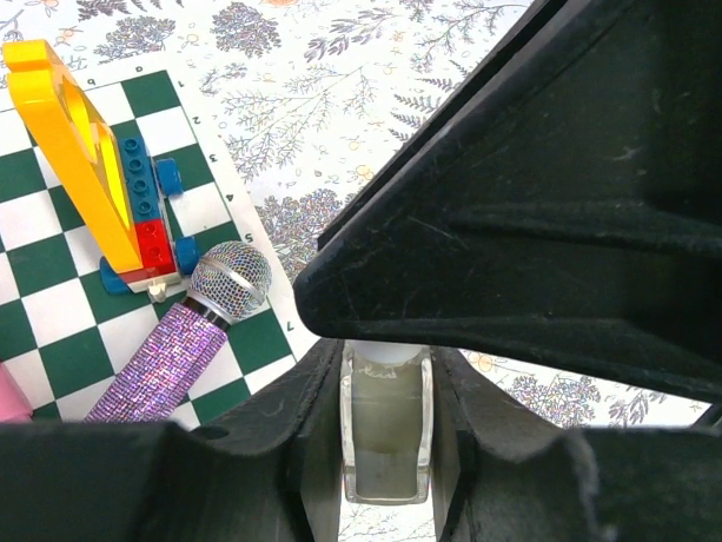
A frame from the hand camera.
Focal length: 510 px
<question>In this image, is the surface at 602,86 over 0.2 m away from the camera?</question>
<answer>no</answer>
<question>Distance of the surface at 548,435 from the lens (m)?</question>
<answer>0.069 m</answer>
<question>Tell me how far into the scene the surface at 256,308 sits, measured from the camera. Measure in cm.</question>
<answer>34.8 cm</answer>
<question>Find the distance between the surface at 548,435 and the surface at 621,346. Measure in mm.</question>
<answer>23 mm</answer>
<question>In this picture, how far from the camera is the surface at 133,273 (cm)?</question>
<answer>32.5 cm</answer>
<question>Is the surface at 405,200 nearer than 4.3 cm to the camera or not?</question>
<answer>no</answer>
